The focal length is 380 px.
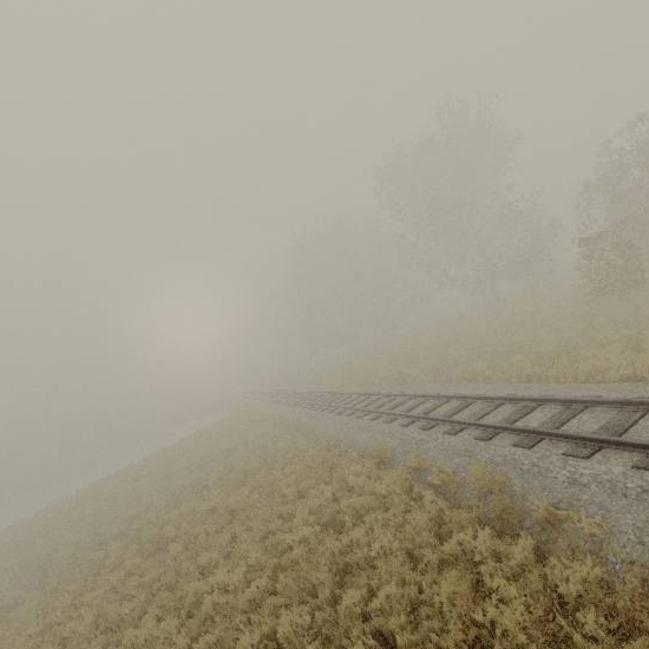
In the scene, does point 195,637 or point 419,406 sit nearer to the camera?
point 195,637

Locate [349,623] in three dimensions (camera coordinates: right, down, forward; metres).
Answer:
(0.39, 4.70, 5.79)

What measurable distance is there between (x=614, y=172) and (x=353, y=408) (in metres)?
18.4

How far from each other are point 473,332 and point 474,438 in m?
17.3

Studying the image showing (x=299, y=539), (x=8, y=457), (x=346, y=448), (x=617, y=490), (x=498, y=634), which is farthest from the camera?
(x=8, y=457)

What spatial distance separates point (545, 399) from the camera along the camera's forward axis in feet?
32.4

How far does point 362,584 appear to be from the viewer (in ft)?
22.7

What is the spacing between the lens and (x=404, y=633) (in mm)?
5383

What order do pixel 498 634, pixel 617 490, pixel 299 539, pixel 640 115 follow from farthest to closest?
pixel 640 115
pixel 299 539
pixel 617 490
pixel 498 634

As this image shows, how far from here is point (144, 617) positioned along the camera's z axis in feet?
28.5

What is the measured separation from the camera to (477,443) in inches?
374

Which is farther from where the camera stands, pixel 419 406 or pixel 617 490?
pixel 419 406

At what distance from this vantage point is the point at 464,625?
4.95 m

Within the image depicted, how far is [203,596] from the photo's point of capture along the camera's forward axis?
851 centimetres

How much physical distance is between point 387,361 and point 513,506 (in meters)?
23.3

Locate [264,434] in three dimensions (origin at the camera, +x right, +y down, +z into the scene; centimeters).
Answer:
(-362, 670, 2240)

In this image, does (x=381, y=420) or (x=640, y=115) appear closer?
(x=381, y=420)

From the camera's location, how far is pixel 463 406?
12248 millimetres

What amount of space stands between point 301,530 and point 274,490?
4535 millimetres

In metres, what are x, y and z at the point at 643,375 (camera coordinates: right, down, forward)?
(8.29, 1.37, 10.21)

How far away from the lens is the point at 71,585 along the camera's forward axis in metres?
11.6
